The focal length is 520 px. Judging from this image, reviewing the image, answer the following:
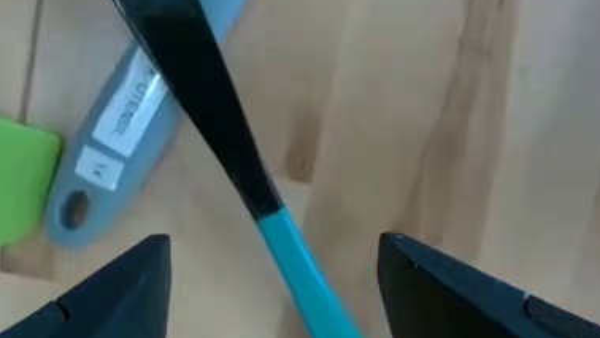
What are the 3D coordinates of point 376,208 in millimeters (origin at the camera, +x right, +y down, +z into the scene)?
(23, 12, 160)

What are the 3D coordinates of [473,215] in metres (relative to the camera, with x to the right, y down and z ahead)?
(0.052, 0.014, 0.166)

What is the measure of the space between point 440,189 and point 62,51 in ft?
0.388

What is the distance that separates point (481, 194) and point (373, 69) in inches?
2.00

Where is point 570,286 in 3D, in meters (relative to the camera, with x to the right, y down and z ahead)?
(0.084, 0.037, 0.174)

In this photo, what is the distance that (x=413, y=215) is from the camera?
16.2 cm

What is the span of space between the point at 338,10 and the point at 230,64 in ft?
0.114

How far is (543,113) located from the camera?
165 millimetres

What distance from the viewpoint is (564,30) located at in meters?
0.163

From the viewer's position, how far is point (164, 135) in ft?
0.454

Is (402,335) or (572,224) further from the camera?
(572,224)

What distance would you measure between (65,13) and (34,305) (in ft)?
0.283

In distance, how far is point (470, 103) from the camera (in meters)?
0.161

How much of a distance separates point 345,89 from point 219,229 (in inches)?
2.17

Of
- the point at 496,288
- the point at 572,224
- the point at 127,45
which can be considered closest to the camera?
the point at 496,288

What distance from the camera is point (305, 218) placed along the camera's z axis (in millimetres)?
157

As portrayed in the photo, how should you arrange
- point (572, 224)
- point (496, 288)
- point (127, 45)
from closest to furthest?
point (496, 288) < point (127, 45) < point (572, 224)

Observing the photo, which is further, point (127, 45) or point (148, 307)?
point (127, 45)

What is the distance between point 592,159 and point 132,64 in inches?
5.51

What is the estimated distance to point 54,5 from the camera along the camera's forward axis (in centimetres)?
13.8

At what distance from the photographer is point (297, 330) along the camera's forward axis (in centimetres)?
16.1

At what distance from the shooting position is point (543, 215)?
0.555 feet

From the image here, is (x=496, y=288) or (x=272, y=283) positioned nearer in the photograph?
(x=496, y=288)
